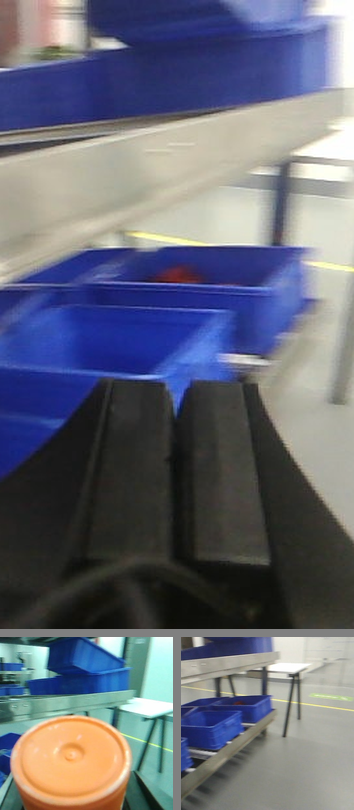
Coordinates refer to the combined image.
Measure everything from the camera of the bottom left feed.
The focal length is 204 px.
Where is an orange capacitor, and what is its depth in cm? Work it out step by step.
Location: (71, 769)
Edges: (12, 775), (129, 775)
Size in the image = 129 - 12 = 117 px
Real size ≈ 4.4 cm
Distance = focal length × real size / size in the image = 204 × 4.4 / 117 = 7.7 cm
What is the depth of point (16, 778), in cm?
7.6
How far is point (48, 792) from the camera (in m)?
0.071
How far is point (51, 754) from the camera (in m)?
0.081
